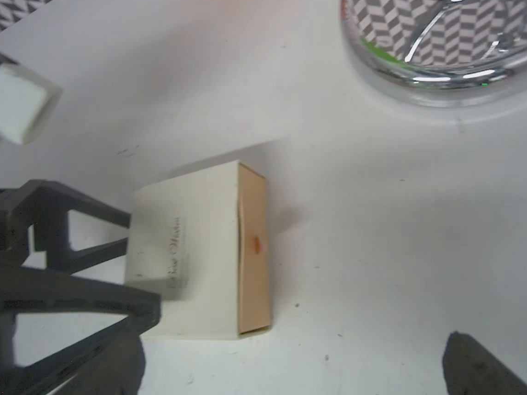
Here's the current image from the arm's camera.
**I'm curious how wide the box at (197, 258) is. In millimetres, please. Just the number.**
91

